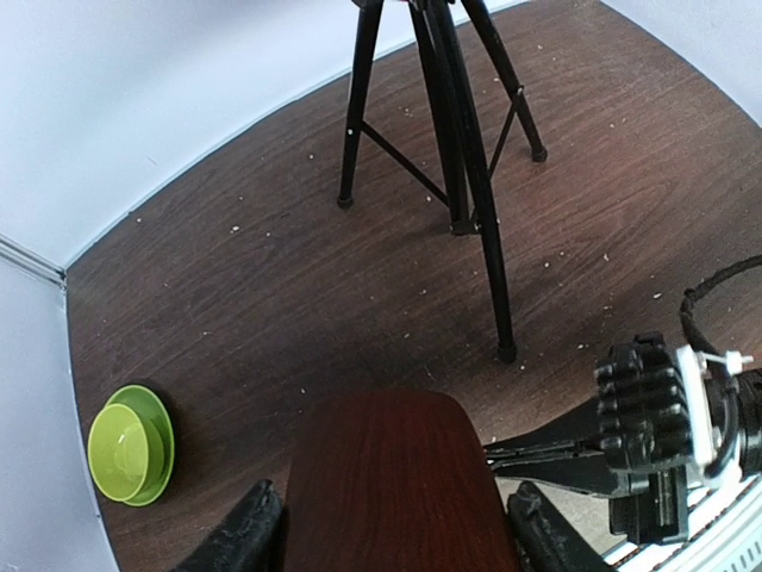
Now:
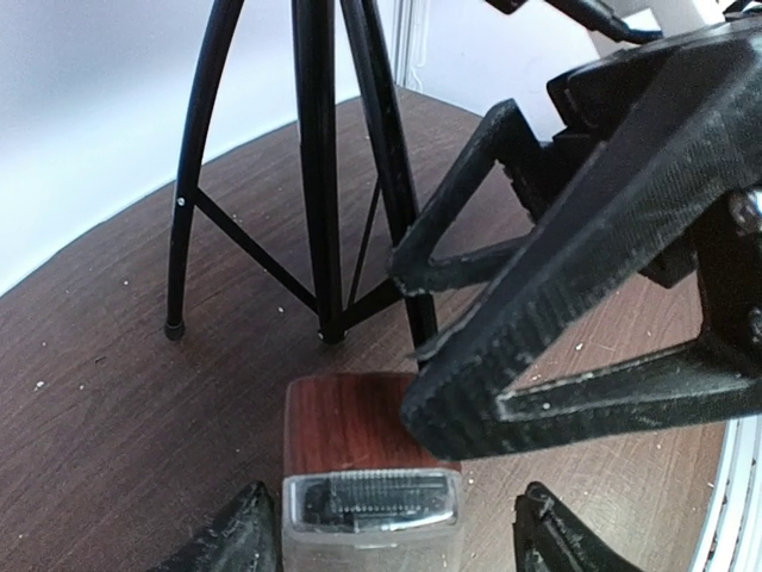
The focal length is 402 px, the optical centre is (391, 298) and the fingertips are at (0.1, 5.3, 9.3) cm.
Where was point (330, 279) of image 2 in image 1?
[458, 194]
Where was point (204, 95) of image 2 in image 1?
[361, 77]
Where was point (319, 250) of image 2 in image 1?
[449, 176]
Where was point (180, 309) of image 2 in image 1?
[350, 187]
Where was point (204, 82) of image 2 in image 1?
[359, 70]
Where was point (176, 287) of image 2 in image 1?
[346, 175]
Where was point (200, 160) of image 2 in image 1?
[364, 103]
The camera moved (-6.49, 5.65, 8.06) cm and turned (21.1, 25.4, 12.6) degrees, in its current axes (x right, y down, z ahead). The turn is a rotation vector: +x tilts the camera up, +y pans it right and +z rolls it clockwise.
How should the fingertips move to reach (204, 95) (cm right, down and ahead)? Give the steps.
In image 1: (361, 77)
Lens distortion: large, but it mostly cancels out here
Without the rotation = (361, 77) rotated by (-21.1, -25.4, -12.6) degrees = (142, 257)
Disparity in y = 257 - 95 = 162 px
Pixels from centre = 257 - 298 = -41 px
Depth = (focal length · move down - pixels from centre · move ahead) / disparity = (402 · 5.65 - (-41) · 8.06) / 162 = (2271.3 - (-330.46)) / 162 = 2601.76 / 162 = 16.1 cm
Right of the camera ≈ -9.0 cm
Down from the camera ≈ -9.7 cm
From the fingertips = (right, down, depth) - fingertips = (-9.0, -9.7, 16.1) - (0.1, 5.3, 9.3) = (-9.1, -15.0, 6.8) cm
Would the fingertips close on that exact spot? no
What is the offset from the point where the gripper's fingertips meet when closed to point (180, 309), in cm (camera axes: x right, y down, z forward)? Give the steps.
In image 1: (350, 187)
Lens distortion: large, but it mostly cancels out here
Without the rotation = (350, 187) rotated by (-21.1, -25.4, -12.6) degrees = (141, 369)
Disparity in y = 369 - 309 = 60 px
Pixels from centre = 369 - 298 = 71 px
Depth = (focal length · move down - pixels from centre · move ahead) / disparity = (402 · 5.65 - 71 · 8.06) / 60 = (2271.3 - 572.26) / 60 = 1699.04 / 60 = 28.3 cm
Right of the camera ≈ -16.4 cm
Down from the camera ≈ 0.8 cm
From the fingertips = (right, down, depth) - fingertips = (-16.4, 0.8, 28.3) - (0.1, 5.3, 9.3) = (-16.5, -4.5, 19.0) cm
Would the fingertips close on that exact spot? no
